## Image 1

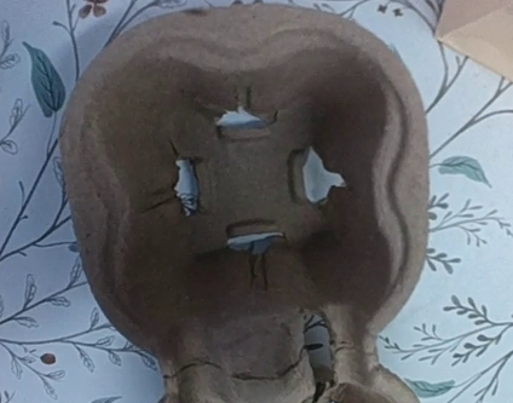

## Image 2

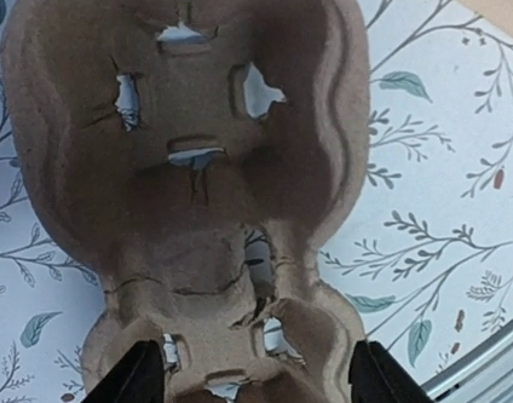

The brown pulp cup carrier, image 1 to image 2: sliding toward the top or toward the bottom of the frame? Toward the top
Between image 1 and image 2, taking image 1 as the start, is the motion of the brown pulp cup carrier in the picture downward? No
